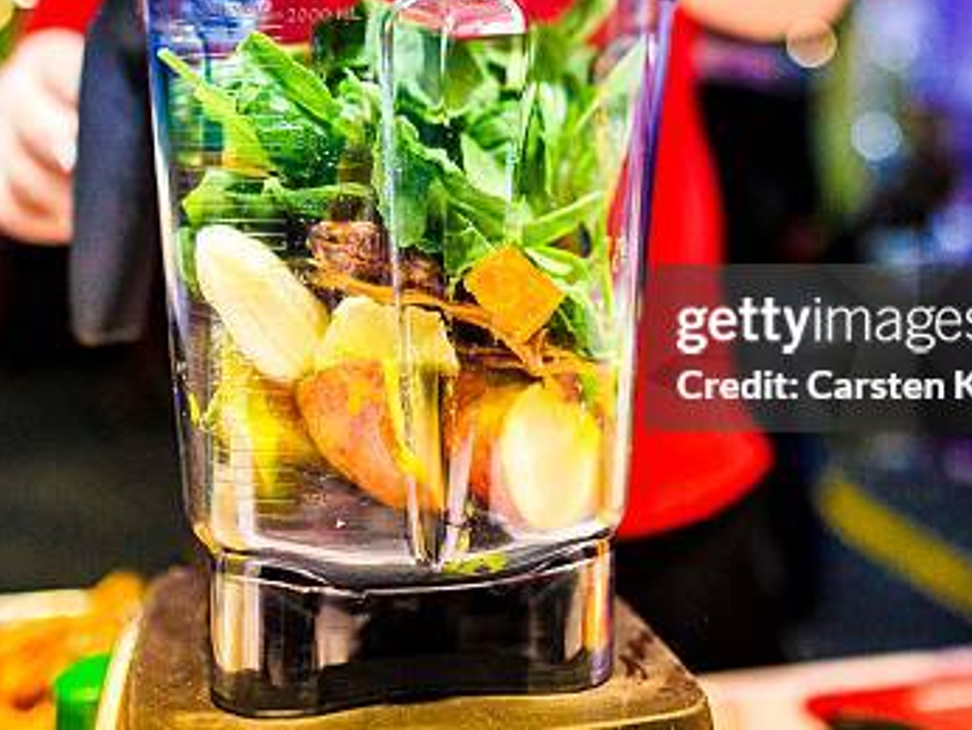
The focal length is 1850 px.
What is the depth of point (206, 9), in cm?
54.9
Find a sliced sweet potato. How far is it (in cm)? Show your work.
Location: (366, 430)
Endpoints: (321, 372), (428, 509)
Size in pixels = sqrt((428 - 321)**2 + (509 - 372)**2) = 174 px
Physical size ~ 4.9 cm
Distance = focal length * physical size / size in pixels = 1850 * 4.9 / 174 = 52.1 cm
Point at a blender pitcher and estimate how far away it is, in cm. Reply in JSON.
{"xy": [417, 248], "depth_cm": 51.5}
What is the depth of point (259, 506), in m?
0.533
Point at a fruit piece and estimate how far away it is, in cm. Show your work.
Location: (259, 301)
Endpoints: (203, 228), (307, 369)
Size in pixels = sqrt((307 - 203)**2 + (369 - 228)**2) = 175 px
Physical size ~ 4.9 cm
Distance = focal length * physical size / size in pixels = 1850 * 4.9 / 175 = 51.8 cm
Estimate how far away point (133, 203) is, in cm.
65.1
